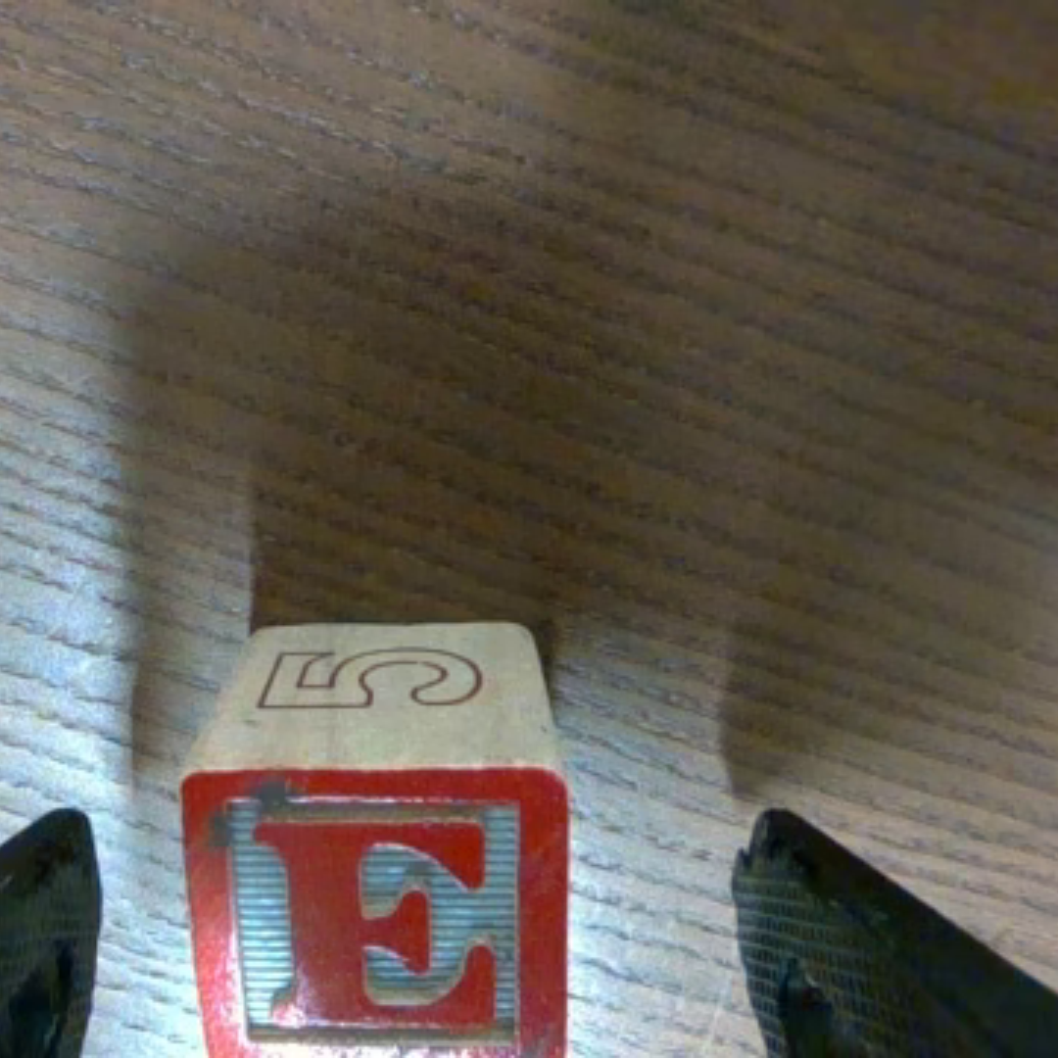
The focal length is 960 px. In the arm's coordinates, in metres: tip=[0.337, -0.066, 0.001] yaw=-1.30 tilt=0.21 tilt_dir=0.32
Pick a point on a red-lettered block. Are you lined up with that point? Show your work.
Red-lettered block: pixel (374, 792)
Where the gripper would land: (400, 867)
Offset right in the picture ≈ -0.002 m
Offset up in the picture ≈ 0.019 m
Picture right, in the arm's axes = (cos(yaw), sin(yaw)) = (cos(-1.30), sin(-1.30)) = (0.267, -0.964)
Picture up, in the arm's axes = (-sin(yaw), cos(yaw)) = (0.964, 0.267)
Move = offset right * picture right + offset up * picture up = -0.002 * (0.267, -0.964) + 0.019 * (0.964, 0.267) = (0.018, 0.007) m
New position = tip + move = (0.337, -0.066) + (0.018, 0.007) = (0.355, -0.059) m
Distance to move = sqrt(0.018^2 + 0.007^2) = 0.019 m
Lined up (within 0.02 m)? 0.019 < 0.02, so yes
